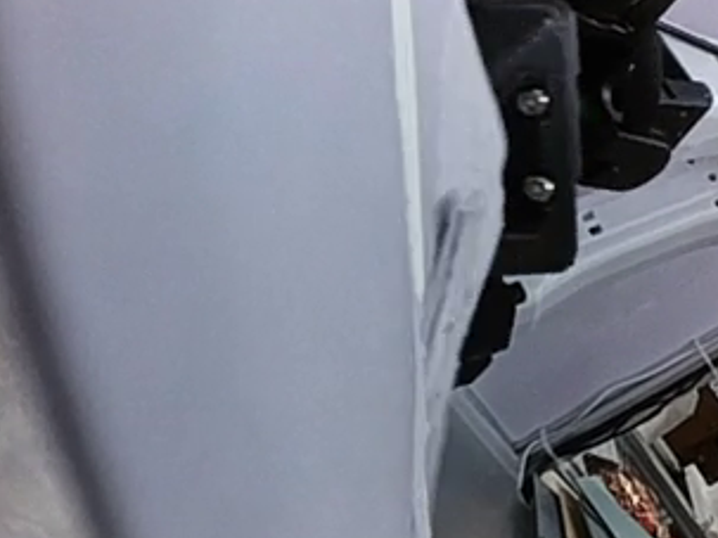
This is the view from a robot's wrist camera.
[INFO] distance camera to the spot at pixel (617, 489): 88 centimeters.
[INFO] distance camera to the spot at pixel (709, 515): 123 centimeters.
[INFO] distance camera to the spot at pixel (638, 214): 47 centimeters.
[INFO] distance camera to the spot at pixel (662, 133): 32 centimeters.
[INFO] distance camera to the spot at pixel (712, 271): 69 centimeters.
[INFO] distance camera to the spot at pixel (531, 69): 20 centimeters.
